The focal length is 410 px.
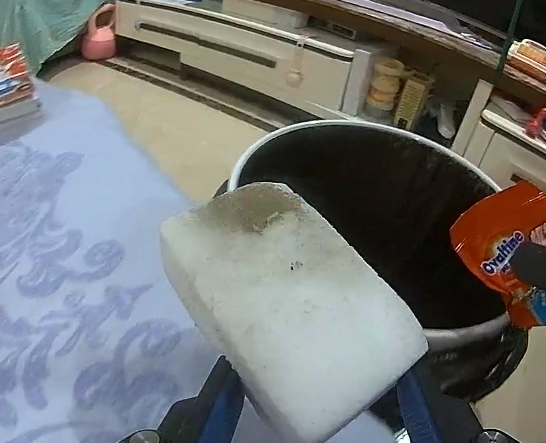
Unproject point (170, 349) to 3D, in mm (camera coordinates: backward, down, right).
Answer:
(-171, 56, -46)

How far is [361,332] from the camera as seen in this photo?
0.101 meters

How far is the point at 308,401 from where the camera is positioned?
88 millimetres

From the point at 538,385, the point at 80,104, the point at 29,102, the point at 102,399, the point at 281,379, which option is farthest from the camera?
the point at 538,385

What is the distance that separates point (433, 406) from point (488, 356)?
4.70 inches

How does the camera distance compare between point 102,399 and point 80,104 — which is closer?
point 102,399

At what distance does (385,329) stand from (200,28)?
148.8 centimetres

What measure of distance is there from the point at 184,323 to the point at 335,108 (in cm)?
115.2

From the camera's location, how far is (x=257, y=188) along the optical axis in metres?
0.133

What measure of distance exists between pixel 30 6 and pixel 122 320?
66.48 inches

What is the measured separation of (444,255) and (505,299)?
148 millimetres

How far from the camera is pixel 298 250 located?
4.60 inches

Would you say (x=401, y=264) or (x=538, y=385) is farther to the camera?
(x=538, y=385)

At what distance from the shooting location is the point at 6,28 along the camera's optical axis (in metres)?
1.246

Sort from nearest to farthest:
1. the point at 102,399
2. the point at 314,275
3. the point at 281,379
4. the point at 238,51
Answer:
the point at 281,379, the point at 314,275, the point at 102,399, the point at 238,51

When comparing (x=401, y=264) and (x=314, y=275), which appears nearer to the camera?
(x=314, y=275)

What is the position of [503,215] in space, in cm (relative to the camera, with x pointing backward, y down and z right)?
(-16.1, -0.4, 10.2)

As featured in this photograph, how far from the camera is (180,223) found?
121 millimetres

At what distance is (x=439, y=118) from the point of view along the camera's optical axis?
3.971 feet

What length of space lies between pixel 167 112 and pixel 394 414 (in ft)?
4.463

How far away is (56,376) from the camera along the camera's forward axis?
0.515 feet

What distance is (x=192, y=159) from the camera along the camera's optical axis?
3.854ft

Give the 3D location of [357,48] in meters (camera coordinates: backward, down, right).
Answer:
(-1.142, -0.528, 0.242)
